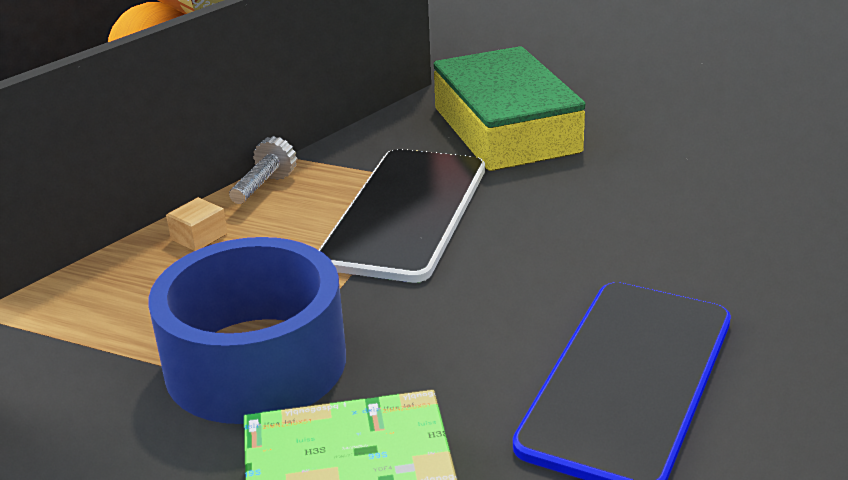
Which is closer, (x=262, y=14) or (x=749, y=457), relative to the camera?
(x=749, y=457)

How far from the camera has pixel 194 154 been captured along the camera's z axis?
69.1 cm

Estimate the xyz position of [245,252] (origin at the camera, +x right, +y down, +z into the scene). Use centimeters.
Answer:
(-9.5, 0.7, 56.7)

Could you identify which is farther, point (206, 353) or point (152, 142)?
point (152, 142)

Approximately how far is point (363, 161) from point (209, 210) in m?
0.132

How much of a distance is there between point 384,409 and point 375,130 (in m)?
0.340

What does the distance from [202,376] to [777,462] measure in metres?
0.268

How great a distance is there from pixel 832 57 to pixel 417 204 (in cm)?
40.3

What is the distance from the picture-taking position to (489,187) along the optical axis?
2.316 feet

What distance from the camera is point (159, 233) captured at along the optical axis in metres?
0.673

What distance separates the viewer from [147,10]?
2.527 feet

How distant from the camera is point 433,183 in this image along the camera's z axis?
696 millimetres

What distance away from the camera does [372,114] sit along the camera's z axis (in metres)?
0.808

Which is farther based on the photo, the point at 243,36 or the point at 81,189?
the point at 243,36

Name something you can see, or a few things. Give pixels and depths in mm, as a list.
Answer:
- bolt (267, 165): 705 mm
- phone (624, 386): 518 mm

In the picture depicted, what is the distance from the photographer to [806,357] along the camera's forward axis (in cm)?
54.4

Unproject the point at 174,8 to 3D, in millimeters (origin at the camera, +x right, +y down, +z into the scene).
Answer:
(-178, -165, 764)

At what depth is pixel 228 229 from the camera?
26.51 inches
